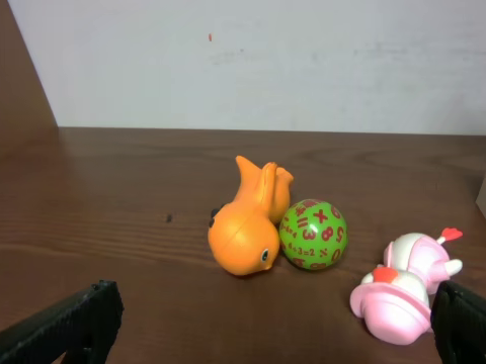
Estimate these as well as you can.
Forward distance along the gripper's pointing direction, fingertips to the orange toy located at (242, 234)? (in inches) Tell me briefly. 6.8 in forward.
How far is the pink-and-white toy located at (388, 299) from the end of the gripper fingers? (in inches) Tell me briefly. About 7.1 in from the pink-and-white toy located at (388, 299).
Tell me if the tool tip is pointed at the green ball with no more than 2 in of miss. No
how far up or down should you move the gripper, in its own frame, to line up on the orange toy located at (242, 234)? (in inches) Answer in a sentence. The up/down move of the end effector in its own frame that lines it up with the orange toy located at (242, 234) is 3.9 in down.
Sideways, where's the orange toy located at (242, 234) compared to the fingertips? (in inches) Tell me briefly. 1.0 in left, roughly.
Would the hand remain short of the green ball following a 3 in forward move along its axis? Yes
